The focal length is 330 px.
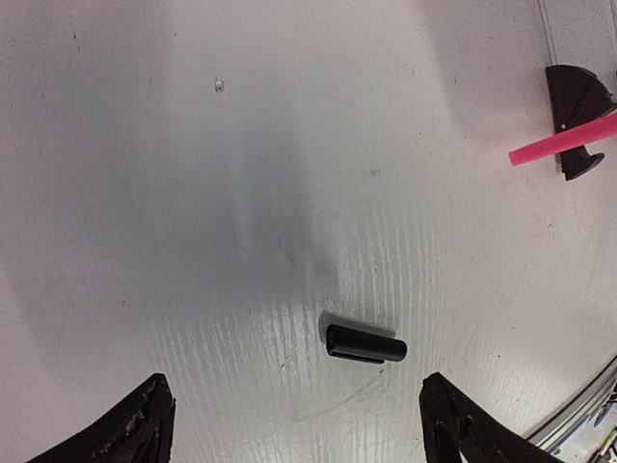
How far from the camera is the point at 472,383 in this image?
0.609 feet

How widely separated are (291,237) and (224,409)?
0.295 feet

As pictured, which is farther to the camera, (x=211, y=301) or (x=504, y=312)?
(x=504, y=312)

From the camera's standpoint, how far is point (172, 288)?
12.2cm

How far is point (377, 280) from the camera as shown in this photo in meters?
0.146

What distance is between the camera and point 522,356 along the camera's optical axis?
0.199m

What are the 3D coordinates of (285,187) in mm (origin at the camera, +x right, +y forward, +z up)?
(-6, 127, 15)

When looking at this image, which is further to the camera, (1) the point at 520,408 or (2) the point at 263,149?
(1) the point at 520,408

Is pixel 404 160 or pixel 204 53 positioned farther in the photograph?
pixel 404 160

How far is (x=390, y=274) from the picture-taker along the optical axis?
0.148 meters

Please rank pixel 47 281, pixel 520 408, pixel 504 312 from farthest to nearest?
pixel 520 408
pixel 504 312
pixel 47 281

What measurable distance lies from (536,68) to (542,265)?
5.19 inches

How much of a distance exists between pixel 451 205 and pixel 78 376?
19.6 cm

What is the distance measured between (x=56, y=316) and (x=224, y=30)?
136 millimetres

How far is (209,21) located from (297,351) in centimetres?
14.4

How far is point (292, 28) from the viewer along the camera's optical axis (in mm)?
115

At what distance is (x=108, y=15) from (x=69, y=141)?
51mm

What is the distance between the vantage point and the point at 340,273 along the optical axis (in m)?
0.140

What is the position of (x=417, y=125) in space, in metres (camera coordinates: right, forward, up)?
(0.053, 0.137, 0.045)

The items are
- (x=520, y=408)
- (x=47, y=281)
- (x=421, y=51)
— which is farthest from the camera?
(x=520, y=408)

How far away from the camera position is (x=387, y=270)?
0.146 meters

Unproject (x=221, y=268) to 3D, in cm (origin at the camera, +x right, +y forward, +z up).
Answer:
(-3.1, 12.6, -1.7)

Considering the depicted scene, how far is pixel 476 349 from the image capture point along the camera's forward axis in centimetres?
17.8
